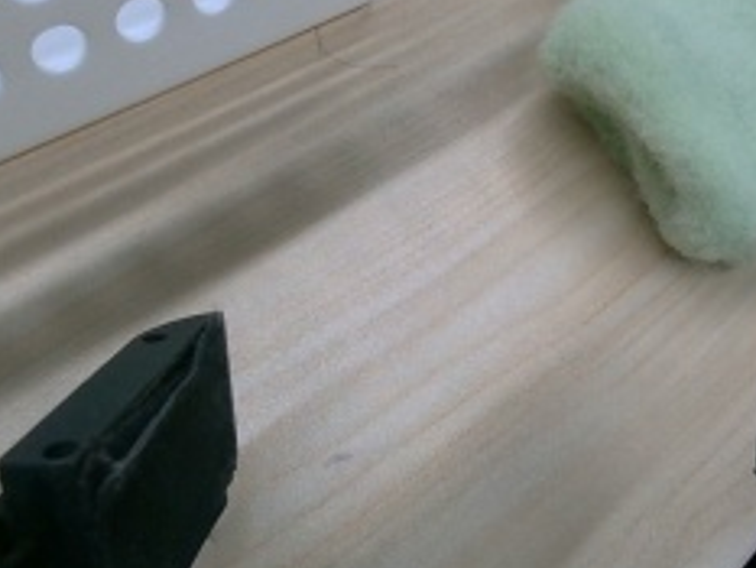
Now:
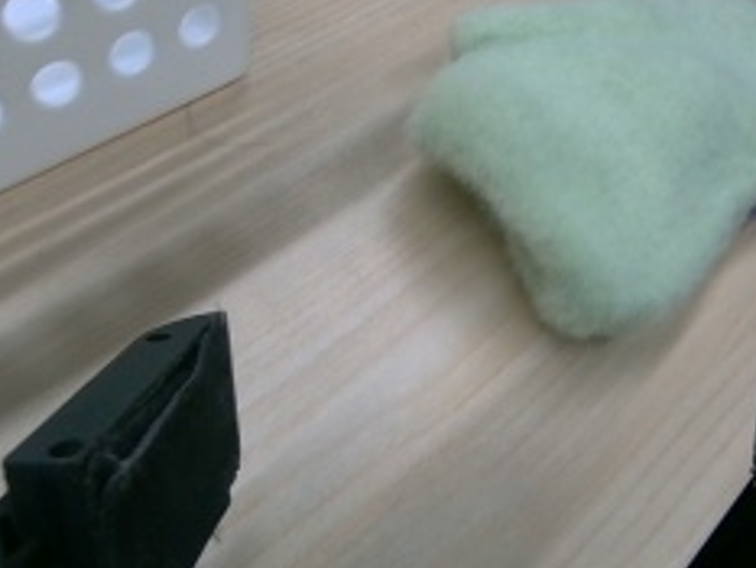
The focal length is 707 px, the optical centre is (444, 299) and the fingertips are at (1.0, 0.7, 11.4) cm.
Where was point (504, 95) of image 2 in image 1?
[644, 19]
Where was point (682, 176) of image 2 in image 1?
out of view
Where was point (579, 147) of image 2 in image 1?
[715, 73]
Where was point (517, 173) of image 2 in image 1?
[657, 94]
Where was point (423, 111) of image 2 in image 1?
[559, 35]
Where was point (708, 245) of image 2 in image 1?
out of view
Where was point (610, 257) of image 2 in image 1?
[746, 181]
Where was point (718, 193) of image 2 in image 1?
out of view
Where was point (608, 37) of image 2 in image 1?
out of view
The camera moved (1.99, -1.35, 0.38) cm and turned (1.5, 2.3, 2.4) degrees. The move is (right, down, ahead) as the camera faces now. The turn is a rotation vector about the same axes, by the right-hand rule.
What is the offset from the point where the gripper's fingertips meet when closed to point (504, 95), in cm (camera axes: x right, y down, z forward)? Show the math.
In image 1: (644, 19)
Lens distortion: small
With the camera's turn undone = (644, 19) rotated by (-1.5, -2.3, -2.4) degrees = (601, 36)
Disparity in x = 601 − 504 = 97 px
Pixels from centre = 601 − 444 = 157 px
Depth = (focal length × move right − pixels from centre × move ahead) ÷ disparity = (707 × 1.99 − 157 × 0.38) ÷ 97 = (1406.93 − 59.66) ÷ 97 = 1347.27 ÷ 97 = 13.9 cm
Right of the camera = (x − centre x) × depth ÷ focal length = (504 − 444) × 13.9 ÷ 707 = 1.2 cm
Down from the camera = (y − centre y) × depth ÷ focal length = (95 − 299) × 13.9 ÷ 707 = -4.0 cm
From the fingertips = (right, down, depth) − fingertips = (1.2, -4.0, 13.9) − (1.0, 0.7, 11.4) = (0.2, -4.7, 2.5) cm
Would the fingertips close on that exact spot? no
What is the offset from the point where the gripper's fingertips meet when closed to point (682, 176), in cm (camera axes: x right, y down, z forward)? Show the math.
In image 1: out of view, so can't triangulate
Estimated depth ≈ 14.7 cm
Right of the camera = (x − centre x) × depth ÷ focal length = (682 − 444) × 14.7 ÷ 707 = 4.9 cm
Down from the camera = (y − centre y) × depth ÷ focal length = (176 − 299) × 14.7 ÷ 707 = -2.6 cm
From the fingertips = (right, down, depth) − fingertips = (4.9, -2.6, 14.7) − (1.0, 0.7, 11.4) = (3.9, -3.3, 3.3) cm
Would the fingertips close on that exact spot? no
